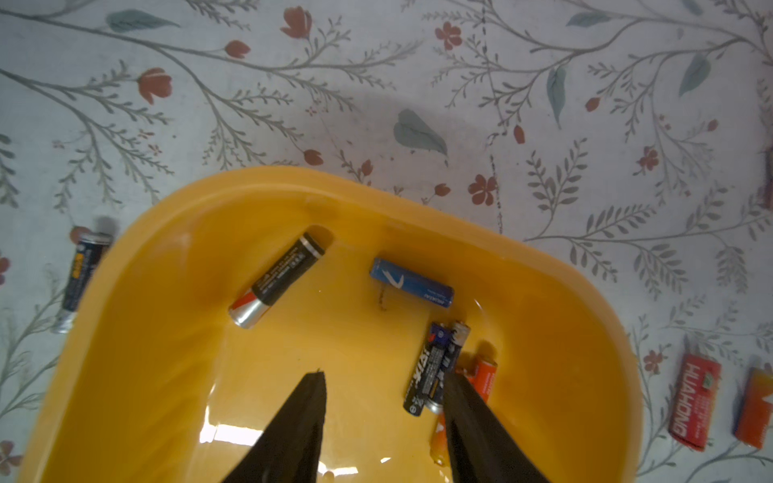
The approach-axis offset between the TCP and the blue battery at [390, 274] is 2 inches.
Along where the gripper points, the separation between its tips and the red battery at [699, 378] is 2 inches.
In the wrist camera frame, the gripper points at the blue battery at [390, 274] by going up.
